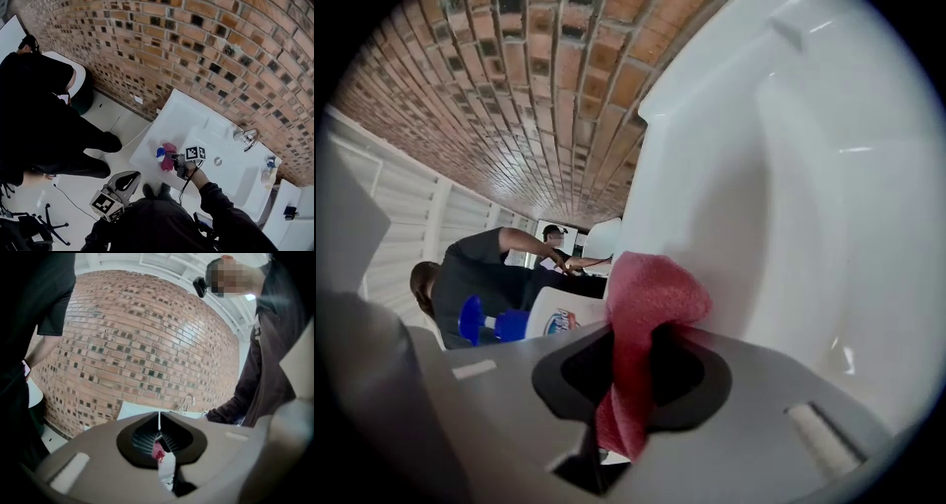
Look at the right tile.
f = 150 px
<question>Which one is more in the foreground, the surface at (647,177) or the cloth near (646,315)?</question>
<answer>The cloth near (646,315)</answer>
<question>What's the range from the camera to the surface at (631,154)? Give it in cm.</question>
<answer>44.5 cm</answer>
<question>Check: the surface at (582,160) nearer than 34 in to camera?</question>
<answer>Yes</answer>
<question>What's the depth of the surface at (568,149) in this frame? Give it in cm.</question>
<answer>45.7 cm</answer>
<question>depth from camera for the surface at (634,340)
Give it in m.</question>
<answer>0.078 m</answer>
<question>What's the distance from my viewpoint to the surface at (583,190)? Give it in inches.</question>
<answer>34.2 in</answer>
